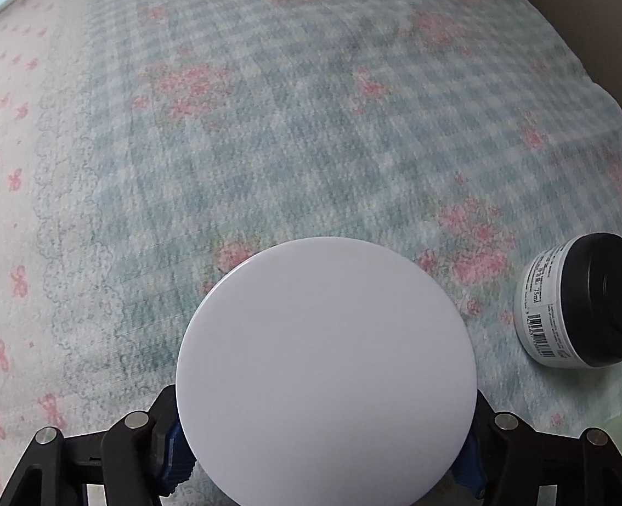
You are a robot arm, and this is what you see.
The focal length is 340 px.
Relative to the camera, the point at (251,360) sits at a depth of 72 millimeters.
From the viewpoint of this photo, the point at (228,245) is 156 millimeters away.
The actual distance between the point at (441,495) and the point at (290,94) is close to 243 millimeters.
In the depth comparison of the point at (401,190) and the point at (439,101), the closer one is the point at (401,190).
